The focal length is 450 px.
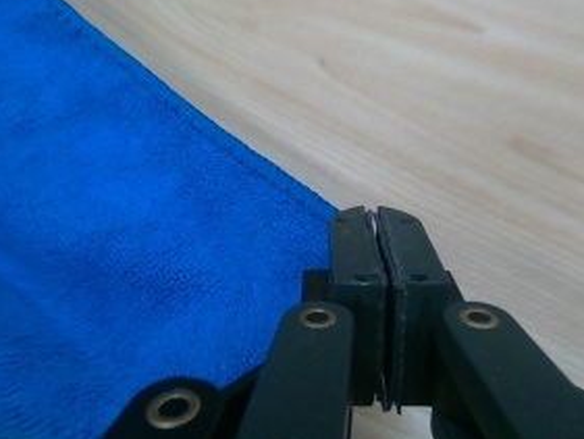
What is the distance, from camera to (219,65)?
0.691 feet

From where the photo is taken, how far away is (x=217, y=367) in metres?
0.129

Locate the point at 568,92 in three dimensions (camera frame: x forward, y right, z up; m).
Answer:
(0.172, 0.112, 0.051)

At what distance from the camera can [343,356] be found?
0.061m

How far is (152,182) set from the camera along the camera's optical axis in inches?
7.00

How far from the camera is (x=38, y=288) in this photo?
162 mm

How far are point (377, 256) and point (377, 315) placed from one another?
0.014 meters

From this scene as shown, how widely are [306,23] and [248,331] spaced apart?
0.151m

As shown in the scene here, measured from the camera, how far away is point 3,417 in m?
0.121

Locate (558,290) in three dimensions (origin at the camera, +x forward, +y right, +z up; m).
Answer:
(0.137, 0.085, -0.023)

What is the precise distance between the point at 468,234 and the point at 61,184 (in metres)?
0.155

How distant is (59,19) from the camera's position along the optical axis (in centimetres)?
22.9

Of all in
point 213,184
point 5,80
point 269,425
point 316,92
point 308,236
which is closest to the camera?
point 269,425

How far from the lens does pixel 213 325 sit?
0.455 ft

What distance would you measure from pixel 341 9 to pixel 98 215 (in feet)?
0.475

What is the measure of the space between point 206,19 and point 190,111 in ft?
0.214

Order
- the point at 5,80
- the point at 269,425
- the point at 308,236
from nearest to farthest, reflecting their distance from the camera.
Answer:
1. the point at 269,425
2. the point at 308,236
3. the point at 5,80

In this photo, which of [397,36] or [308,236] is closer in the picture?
[308,236]

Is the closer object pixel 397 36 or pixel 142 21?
pixel 397 36

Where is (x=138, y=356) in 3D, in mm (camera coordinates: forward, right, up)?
(136, -44, -40)

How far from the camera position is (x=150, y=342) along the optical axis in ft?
0.456

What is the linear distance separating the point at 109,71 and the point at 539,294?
0.197 metres

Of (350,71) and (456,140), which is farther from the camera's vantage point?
(350,71)
